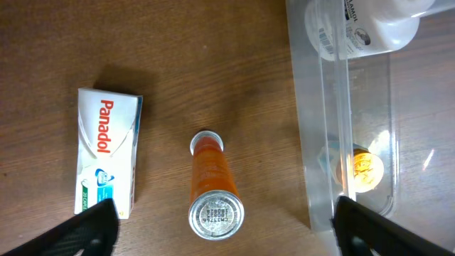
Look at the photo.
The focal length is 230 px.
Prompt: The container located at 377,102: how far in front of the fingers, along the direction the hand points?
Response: Around 6.9 in to go.

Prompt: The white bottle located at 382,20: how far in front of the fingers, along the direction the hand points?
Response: Around 3.5 in to go.

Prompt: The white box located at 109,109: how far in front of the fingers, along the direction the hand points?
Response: Around 4.7 in to go.

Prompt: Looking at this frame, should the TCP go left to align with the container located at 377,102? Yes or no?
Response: No.

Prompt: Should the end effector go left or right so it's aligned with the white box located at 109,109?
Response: Pretty sure it's left.

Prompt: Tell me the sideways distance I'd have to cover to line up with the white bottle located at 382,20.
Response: Looks like 3.8 in to the right.

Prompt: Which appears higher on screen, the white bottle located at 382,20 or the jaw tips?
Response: In the picture, the white bottle located at 382,20 appears higher than the jaw tips.

